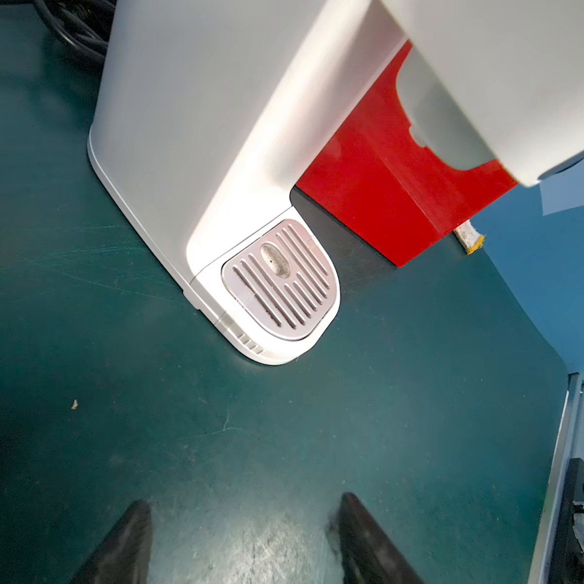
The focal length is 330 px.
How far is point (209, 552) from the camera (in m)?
0.155
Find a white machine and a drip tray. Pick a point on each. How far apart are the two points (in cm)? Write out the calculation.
White machine: pixel (234, 83), depth: about 12.7 cm
Drip tray: pixel (280, 276), depth: about 21.8 cm
Offset across the image: about 7.0 cm
Depth offset = 21.8 - 12.7 = 9.1 cm
Distance = sqrt(offset across the image^2 + depth offset^2) = sqrt(7.0^2 + 9.1^2) = 11.5 cm
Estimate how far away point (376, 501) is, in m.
0.216
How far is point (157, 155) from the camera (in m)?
0.164
